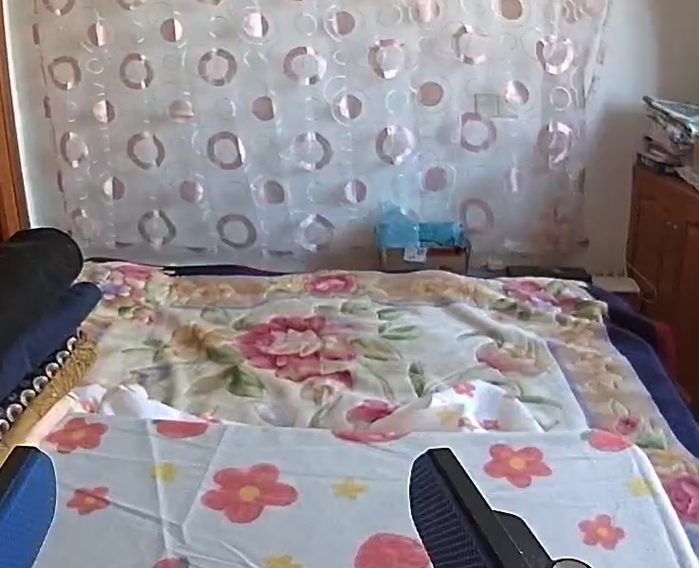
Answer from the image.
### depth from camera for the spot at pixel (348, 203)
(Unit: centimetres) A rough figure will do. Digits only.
232

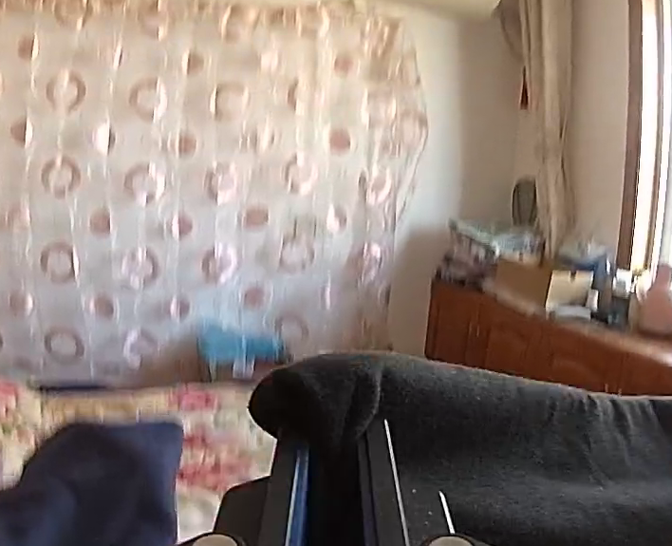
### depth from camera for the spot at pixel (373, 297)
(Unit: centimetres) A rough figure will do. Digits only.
248

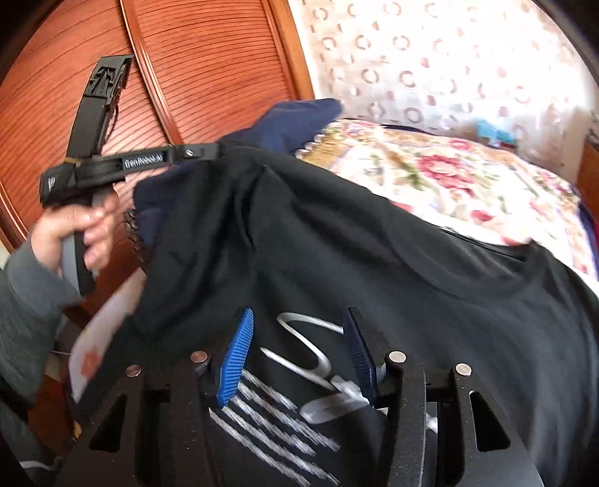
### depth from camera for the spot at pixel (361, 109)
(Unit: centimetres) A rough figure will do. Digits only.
171

